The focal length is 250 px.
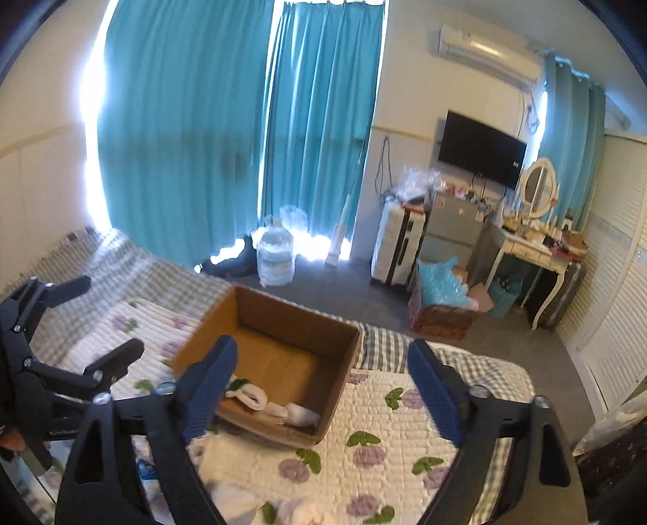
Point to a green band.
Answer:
(238,384)

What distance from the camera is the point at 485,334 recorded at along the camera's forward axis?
1496 millimetres

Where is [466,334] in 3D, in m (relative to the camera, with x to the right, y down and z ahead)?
(0.990, 0.441, 1.478)

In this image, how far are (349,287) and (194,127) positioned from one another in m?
1.545

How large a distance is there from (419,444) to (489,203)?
6.515ft

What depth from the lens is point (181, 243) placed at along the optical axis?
1408 mm

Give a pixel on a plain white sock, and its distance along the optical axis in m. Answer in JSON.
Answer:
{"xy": [301, 414], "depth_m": 0.325}

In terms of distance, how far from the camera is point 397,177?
1.821 metres

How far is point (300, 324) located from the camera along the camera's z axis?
1.320 ft

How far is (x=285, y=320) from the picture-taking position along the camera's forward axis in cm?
40.8

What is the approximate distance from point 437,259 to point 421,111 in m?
1.145

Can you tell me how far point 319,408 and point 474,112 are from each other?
2.111m

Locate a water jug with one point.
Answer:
(276, 259)

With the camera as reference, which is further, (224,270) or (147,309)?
(224,270)

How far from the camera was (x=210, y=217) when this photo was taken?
1622 mm

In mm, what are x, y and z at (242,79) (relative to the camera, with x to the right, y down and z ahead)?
(-591, -1402, 1356)

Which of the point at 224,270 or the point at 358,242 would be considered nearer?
the point at 224,270

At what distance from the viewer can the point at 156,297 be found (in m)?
0.499

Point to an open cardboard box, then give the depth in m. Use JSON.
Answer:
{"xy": [278, 319], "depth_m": 0.412}

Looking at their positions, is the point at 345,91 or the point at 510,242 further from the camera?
the point at 345,91

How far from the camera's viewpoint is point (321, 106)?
68.47 inches
